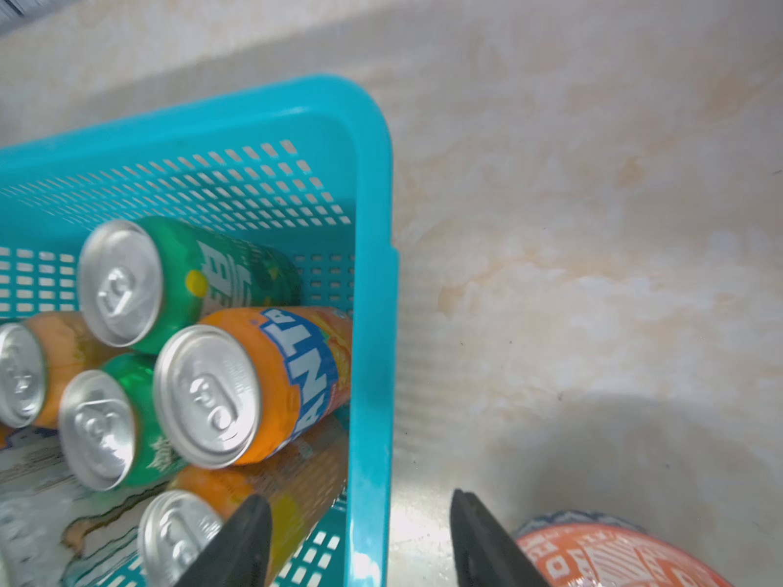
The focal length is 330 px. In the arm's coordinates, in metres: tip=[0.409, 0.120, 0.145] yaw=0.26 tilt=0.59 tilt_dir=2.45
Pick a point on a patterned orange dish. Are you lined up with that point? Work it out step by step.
Patterned orange dish: pixel (610, 559)
Spot straight below the gripper: (386, 466)
Error right in the picture ~ 0.080 m
Error up in the picture ~ -0.044 m
Picture right, in the arm's axes = (cos(yaw), sin(yaw)) = (cos(0.26), sin(0.26)) = (0.966, 0.257)
Picture up, in the arm's axes = (-sin(yaw), cos(yaw)) = (-0.257, 0.966)
Move = error right * picture right + error up * picture up = 0.080 * (0.966, 0.257) + (-0.044) * (-0.257, 0.966) = (0.089, -0.022) m
New position = tip + move = (0.409, 0.120) + (0.089, -0.022) = (0.498, 0.098) m
Length of the move = sqrt(0.089**2 + (-0.022)**2) = 0.092 m
Lined up (within 0.02 m)? 0.092 >= 0.02, so no
